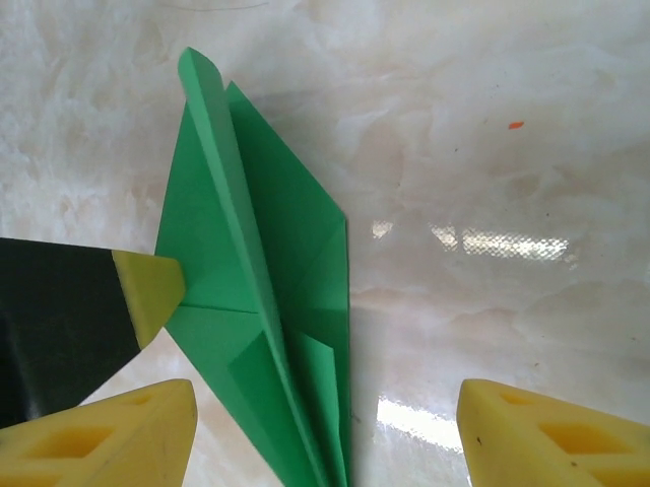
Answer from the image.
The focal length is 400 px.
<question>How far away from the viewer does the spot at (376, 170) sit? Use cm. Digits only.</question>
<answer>14.6</answer>
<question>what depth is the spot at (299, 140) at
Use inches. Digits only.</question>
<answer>6.5</answer>
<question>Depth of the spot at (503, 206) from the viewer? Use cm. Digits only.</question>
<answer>12.2</answer>
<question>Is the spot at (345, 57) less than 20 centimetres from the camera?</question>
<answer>yes</answer>
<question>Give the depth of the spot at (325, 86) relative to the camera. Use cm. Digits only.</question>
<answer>15.7</answer>
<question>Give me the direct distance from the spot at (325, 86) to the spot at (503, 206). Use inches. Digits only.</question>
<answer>3.3</answer>
